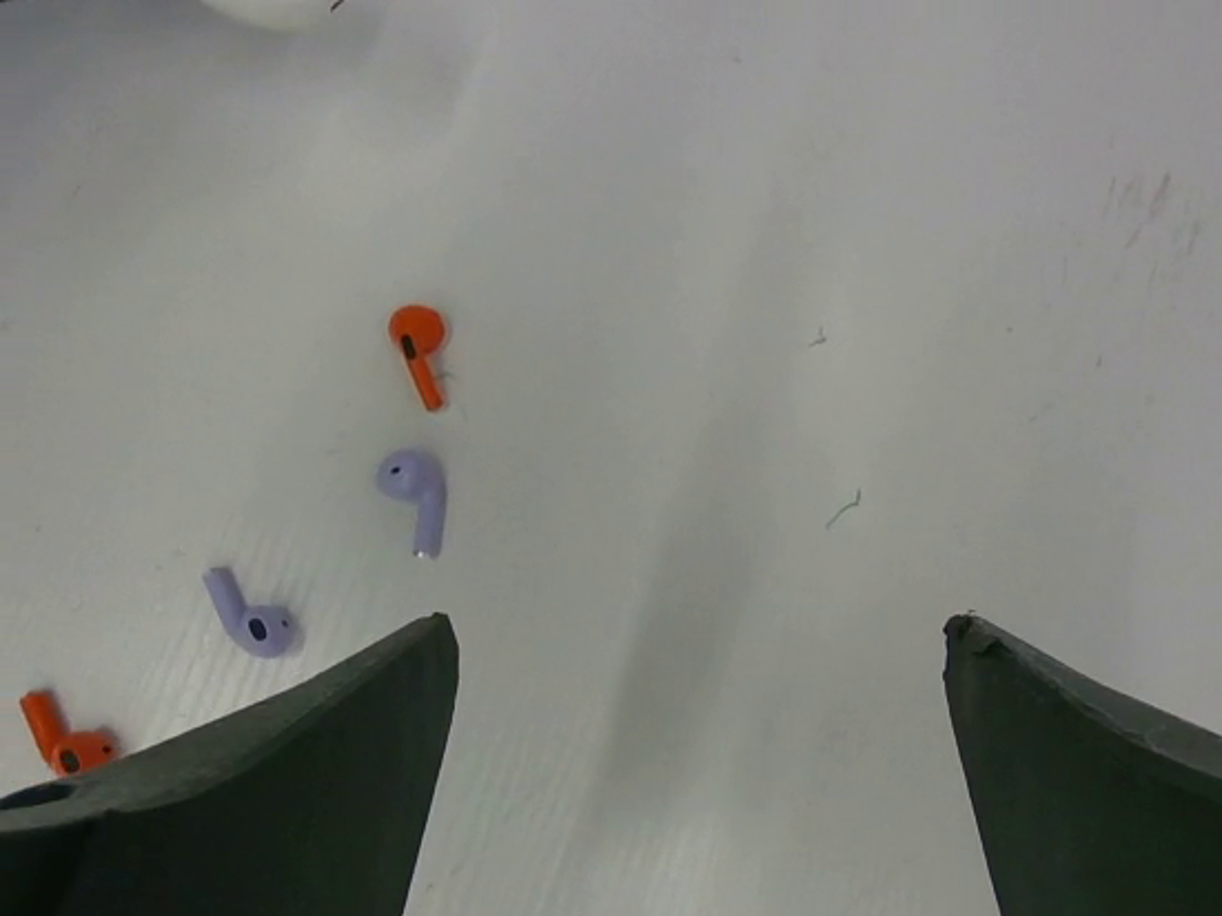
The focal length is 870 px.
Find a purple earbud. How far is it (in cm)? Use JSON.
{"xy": [411, 477], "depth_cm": 25.1}
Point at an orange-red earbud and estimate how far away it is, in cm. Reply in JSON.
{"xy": [72, 752], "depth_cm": 23.0}
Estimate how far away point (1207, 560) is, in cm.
30.5
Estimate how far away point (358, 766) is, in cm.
10.7
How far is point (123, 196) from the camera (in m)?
0.262
